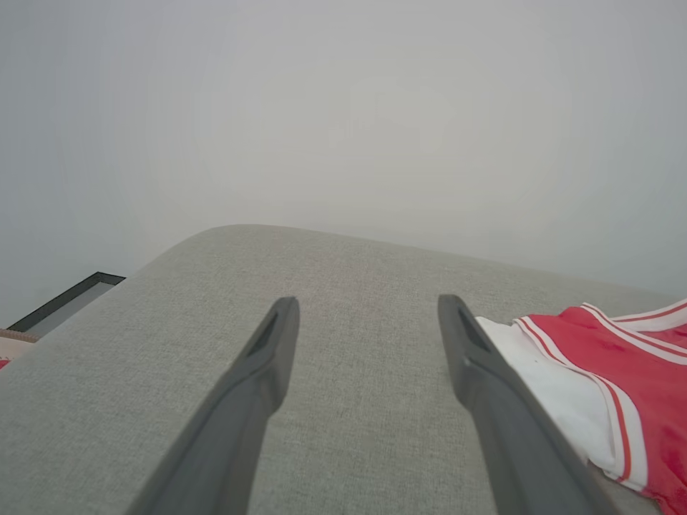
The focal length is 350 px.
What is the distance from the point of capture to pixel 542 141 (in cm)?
56.6

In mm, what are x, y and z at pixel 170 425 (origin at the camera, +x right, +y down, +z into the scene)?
(-108, 106, 222)

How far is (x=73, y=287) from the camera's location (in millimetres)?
924

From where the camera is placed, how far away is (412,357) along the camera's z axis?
272mm

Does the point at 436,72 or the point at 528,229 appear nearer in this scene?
the point at 436,72

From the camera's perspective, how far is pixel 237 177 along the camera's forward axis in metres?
0.743

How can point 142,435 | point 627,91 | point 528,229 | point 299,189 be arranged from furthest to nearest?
point 299,189, point 528,229, point 627,91, point 142,435

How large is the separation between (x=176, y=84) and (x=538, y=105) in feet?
2.112

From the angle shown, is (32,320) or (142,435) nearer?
(142,435)

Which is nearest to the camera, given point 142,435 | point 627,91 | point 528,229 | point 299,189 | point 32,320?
point 142,435

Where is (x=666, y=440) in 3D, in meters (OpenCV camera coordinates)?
(0.195, 0.111, 0.183)

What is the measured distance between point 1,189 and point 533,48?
999mm

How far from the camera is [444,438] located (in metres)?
0.213

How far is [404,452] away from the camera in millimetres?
205

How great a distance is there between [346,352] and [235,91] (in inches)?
22.62

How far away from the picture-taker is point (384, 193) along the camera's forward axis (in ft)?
2.232

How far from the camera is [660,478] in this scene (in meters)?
0.172

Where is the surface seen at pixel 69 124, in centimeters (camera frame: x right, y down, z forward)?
(-58.2, -28.3, 78.4)

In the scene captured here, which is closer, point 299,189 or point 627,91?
point 627,91

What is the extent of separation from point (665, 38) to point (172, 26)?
2.584ft

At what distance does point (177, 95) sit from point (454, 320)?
76.4 cm

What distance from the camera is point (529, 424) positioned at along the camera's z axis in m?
0.059

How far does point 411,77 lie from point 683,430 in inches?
22.34
